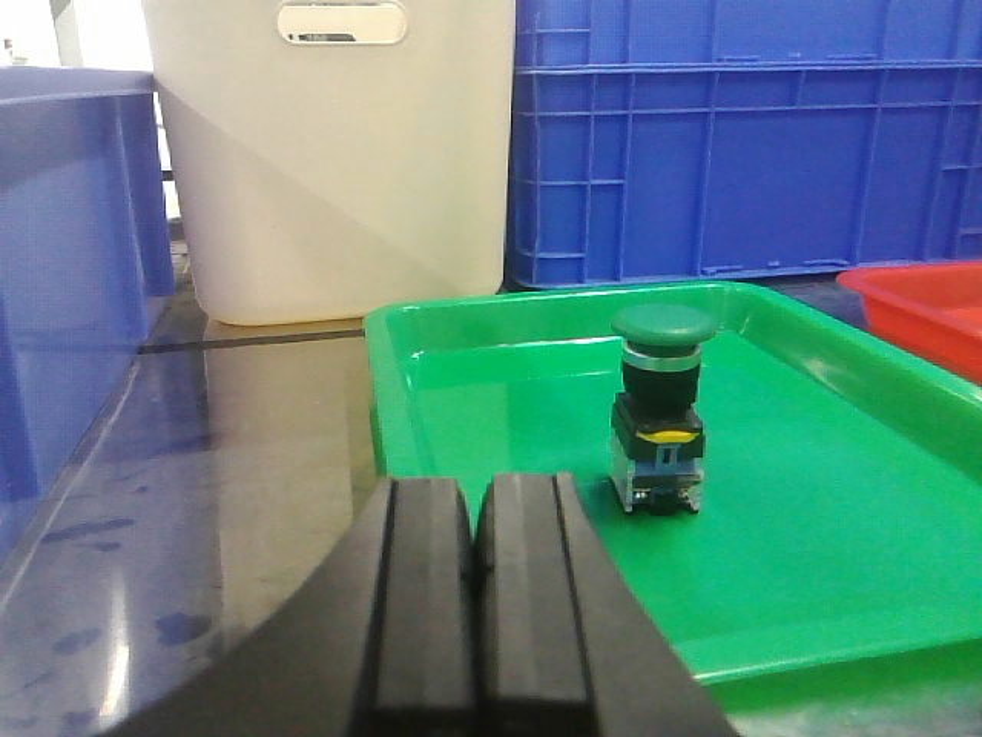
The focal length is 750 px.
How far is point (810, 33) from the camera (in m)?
0.561
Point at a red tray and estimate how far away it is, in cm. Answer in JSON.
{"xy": [942, 313], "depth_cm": 42.7}
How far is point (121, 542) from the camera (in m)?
0.288
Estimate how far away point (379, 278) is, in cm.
52.7
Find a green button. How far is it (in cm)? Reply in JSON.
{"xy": [649, 326], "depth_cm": 27.3}
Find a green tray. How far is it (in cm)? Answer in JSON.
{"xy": [830, 548], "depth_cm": 27.2}
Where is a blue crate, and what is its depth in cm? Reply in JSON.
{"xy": [86, 275], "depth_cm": 37.7}
